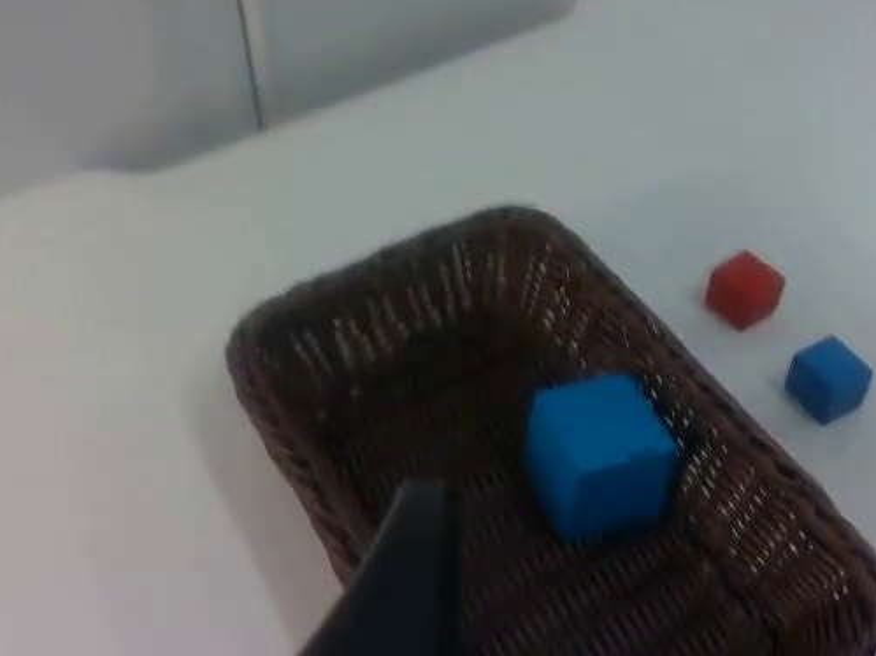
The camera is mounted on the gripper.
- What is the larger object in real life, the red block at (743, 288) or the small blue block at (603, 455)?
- the small blue block
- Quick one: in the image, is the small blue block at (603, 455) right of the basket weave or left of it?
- right
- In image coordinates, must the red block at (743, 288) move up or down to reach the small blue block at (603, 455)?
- down
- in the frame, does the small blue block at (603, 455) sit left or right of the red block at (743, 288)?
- left
